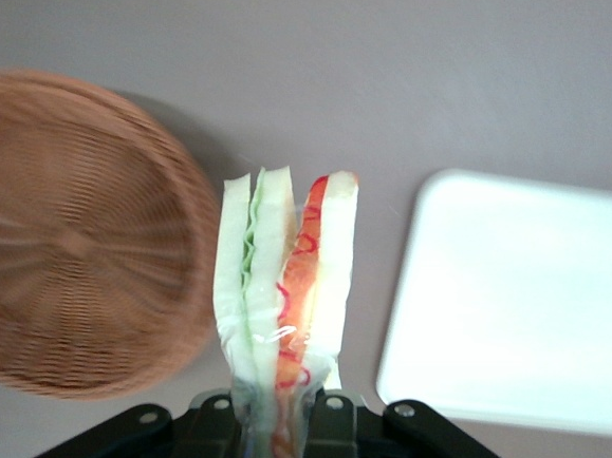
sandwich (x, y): [283, 297]
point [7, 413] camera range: 18 inches
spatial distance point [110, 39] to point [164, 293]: 9 inches
